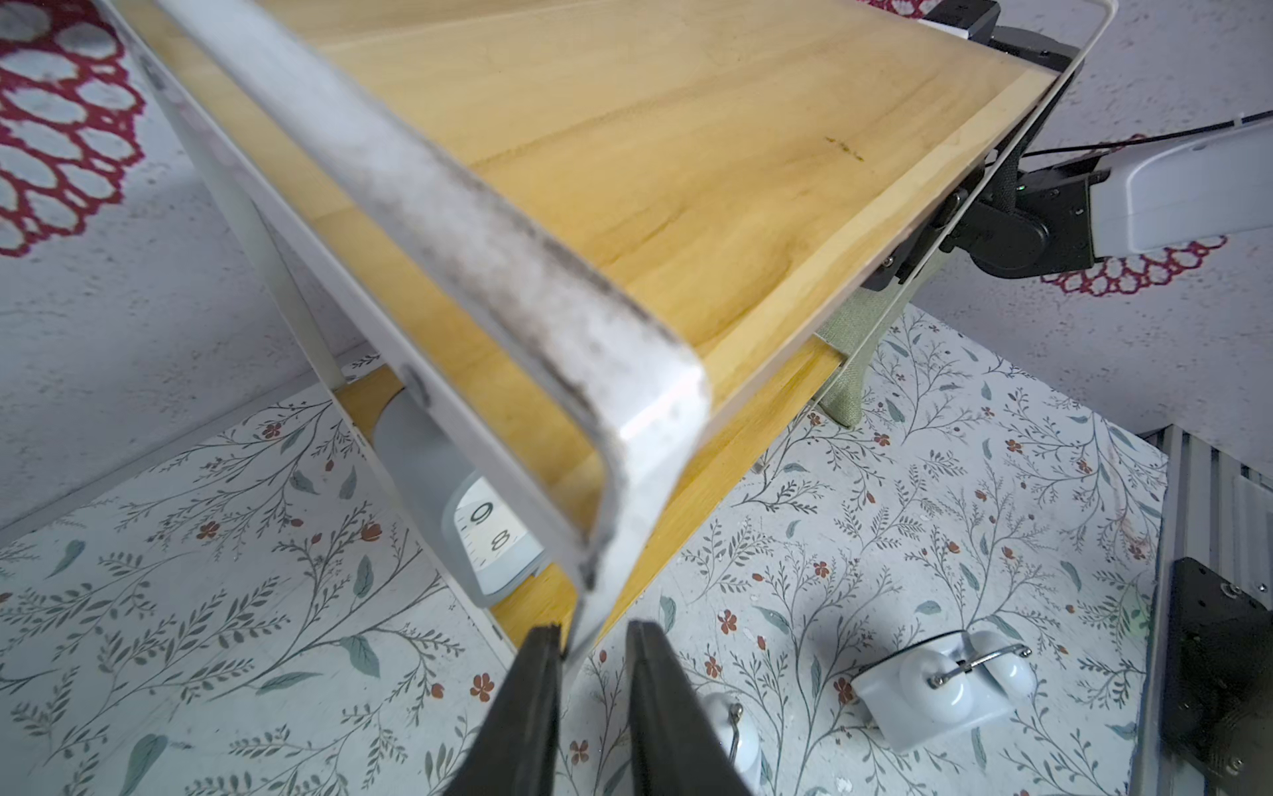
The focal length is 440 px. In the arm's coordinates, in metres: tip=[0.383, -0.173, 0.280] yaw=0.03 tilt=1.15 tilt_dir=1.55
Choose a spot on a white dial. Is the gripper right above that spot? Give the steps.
White dial: at (488, 526)
Where the gripper would land: (606, 645)
Error right in the picture ~ -0.037 m
Error up in the picture ~ 0.046 m
Picture right, in the arm's axes = (cos(yaw), sin(yaw)) = (cos(0.03), sin(0.03)) = (1.000, 0.030)
Picture up, in the arm's axes = (-sin(yaw), cos(yaw)) = (-0.030, 1.000)
Move = error right * picture right + error up * picture up = -0.037 * (1.000, 0.030) + 0.046 * (-0.030, 1.000) = (-0.038, 0.045) m
Goal = tip + move = (0.383, -0.173) + (-0.038, 0.045) = (0.345, -0.128) m
Distance to move = sqrt((-0.038)**2 + 0.045**2) = 0.059 m
Lined up (within 0.02 m)? 0.059 >= 0.02, so no
